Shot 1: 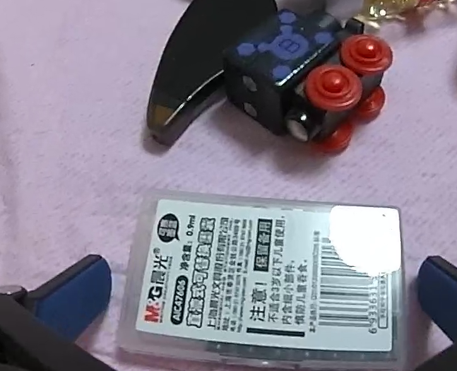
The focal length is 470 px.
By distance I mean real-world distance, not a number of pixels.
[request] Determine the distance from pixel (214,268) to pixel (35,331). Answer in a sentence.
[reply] A straight line from pixel (214,268) to pixel (35,331) would be 2.7 in long.
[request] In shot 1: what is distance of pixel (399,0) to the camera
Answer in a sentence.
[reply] Pixel (399,0) lies at roughly 7.3 in from the camera.
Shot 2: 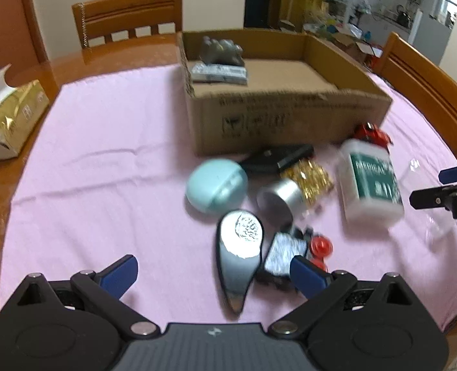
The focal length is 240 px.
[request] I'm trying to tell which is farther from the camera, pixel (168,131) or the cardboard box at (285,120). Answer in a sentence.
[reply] As for pixel (168,131) and the cardboard box at (285,120), the farther away is pixel (168,131).
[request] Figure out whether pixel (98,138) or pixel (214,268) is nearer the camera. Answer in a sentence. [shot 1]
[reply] Comparing pixel (214,268) and pixel (98,138), the smaller distance from the camera belongs to pixel (214,268).
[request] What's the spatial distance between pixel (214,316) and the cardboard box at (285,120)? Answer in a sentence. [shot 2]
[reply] The real-world distance between pixel (214,316) and the cardboard box at (285,120) is approximately 7.6 in.
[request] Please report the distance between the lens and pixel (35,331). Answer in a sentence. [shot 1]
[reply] In camera coordinates, pixel (35,331) has a depth of 3.3 in.
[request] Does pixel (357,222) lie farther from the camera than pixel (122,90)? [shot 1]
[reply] no
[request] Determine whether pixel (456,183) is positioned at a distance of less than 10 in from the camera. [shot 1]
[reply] yes
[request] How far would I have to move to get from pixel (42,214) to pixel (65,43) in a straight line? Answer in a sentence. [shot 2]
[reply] The distance from pixel (42,214) to pixel (65,43) is 86.1 in.
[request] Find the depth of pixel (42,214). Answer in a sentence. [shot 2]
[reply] The z-distance from the camera to pixel (42,214) is 7.7 in.
